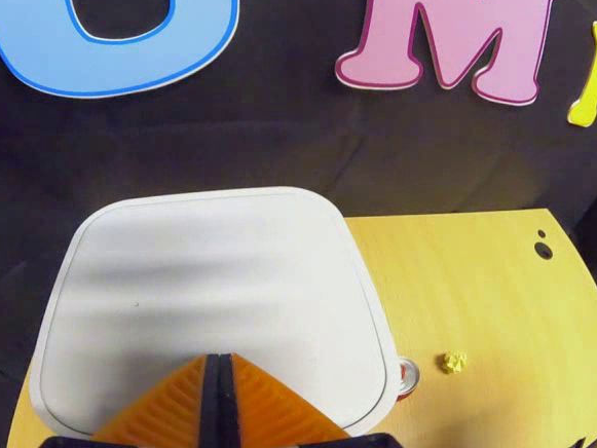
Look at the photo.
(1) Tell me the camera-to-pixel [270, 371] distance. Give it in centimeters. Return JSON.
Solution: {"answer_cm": 16.3}
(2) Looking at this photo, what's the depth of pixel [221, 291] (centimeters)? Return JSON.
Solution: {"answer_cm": 20.2}
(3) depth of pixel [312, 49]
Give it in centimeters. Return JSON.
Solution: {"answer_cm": 33.6}
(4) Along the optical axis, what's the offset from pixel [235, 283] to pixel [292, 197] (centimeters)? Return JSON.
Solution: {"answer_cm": 6.8}
